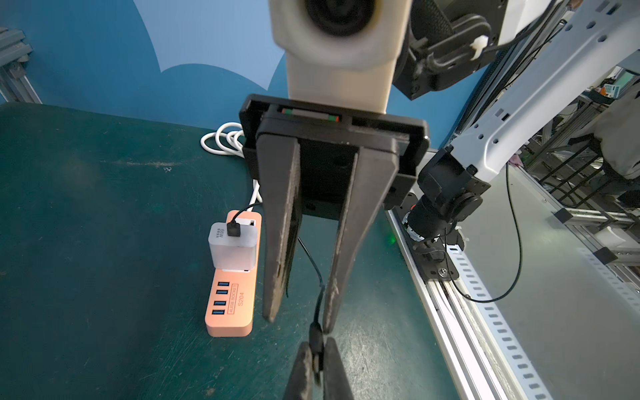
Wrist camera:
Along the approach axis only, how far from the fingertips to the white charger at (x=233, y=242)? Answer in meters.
Roughly 0.143 meters.
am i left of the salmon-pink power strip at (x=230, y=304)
Nope.
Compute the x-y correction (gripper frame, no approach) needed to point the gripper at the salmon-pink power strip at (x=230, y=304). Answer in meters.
Left 0.096 meters, down 0.107 meters.
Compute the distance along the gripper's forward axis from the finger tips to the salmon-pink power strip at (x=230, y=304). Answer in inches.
Roughly 4.6 inches.
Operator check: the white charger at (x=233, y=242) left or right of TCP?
Left.
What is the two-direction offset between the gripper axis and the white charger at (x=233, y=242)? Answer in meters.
Left 0.090 meters, down 0.047 meters.
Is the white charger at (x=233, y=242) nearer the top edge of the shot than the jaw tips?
Yep.
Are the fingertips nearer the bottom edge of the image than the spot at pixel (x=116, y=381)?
Nope.
